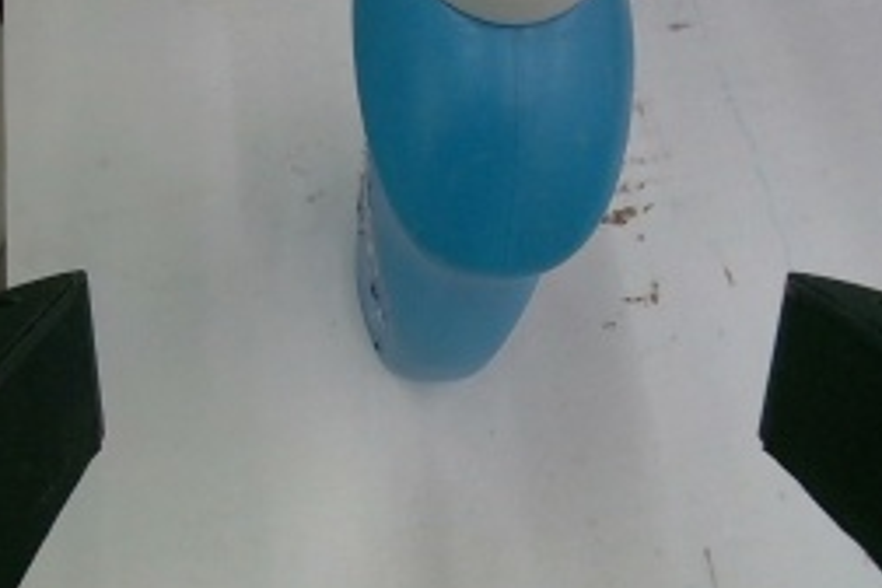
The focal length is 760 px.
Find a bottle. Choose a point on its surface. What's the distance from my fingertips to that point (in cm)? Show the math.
Where the fingertips would meet: at (419, 306), depth: about 11.2 cm
Bottle: at (491, 26), depth: about 12.6 cm
Ahead = object depth - fingertip depth = 12.6 - 11.2 = 1.4 cm
Right of the fingertips: about 1.3 cm
Down from the fingertips: about -4.5 cm
Total distance = sqrt(ahead^2 + right^2 + down^2) = sqrt(1.4^2 + 1.3^2 + (-4.5)^2) = 4.9 cm
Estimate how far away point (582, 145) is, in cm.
13.4
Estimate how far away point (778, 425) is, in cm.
9.5
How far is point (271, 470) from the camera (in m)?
0.273
